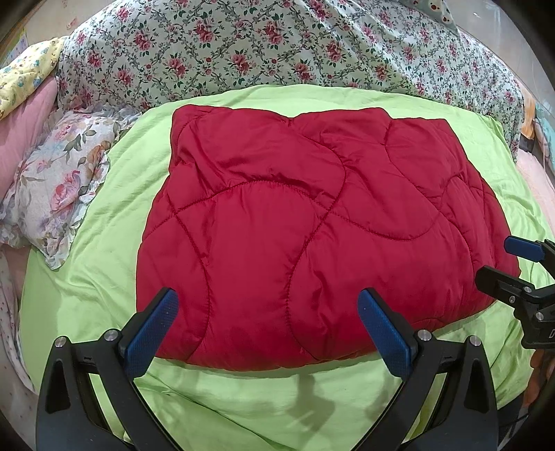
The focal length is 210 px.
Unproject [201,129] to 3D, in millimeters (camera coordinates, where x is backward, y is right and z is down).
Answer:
(-223, -77, -113)

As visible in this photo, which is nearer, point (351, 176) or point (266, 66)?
point (351, 176)

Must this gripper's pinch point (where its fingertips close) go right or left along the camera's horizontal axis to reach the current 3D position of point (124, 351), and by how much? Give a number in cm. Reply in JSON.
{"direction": "left", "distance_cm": 5.1}

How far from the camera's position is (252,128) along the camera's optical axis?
21.9 cm

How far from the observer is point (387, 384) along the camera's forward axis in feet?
0.55

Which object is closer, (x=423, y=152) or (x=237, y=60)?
(x=423, y=152)

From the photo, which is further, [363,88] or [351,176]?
[363,88]

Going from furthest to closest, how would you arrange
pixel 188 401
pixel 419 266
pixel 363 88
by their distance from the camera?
pixel 363 88
pixel 188 401
pixel 419 266

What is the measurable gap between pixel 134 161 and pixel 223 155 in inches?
10.91

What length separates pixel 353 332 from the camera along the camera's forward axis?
5.46 inches

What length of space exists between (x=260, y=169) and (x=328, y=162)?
0.229ft

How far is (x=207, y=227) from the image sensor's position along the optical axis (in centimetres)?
17.7

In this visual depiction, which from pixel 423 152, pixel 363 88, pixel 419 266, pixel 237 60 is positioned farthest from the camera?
pixel 363 88

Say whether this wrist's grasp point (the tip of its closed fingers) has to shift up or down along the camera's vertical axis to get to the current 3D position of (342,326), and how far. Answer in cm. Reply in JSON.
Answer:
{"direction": "down", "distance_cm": 3.9}

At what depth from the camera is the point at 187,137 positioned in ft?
0.70

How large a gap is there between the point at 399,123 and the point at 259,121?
0.652ft

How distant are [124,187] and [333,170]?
1.188ft

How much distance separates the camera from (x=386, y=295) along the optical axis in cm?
14.0

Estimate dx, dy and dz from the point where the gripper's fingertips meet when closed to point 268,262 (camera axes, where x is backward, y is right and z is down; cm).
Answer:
(-2.8, 0.0, -0.8)

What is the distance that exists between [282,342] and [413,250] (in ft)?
0.43

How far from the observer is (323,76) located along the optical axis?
1.389 ft

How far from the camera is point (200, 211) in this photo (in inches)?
7.24

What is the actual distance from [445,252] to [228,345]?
20.9 centimetres

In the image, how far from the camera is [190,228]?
0.18m

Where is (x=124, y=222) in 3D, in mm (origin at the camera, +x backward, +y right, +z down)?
(-300, -240, -7)

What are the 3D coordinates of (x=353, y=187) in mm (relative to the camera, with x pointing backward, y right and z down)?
(-186, 80, -37)

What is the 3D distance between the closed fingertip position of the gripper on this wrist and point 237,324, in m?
0.05
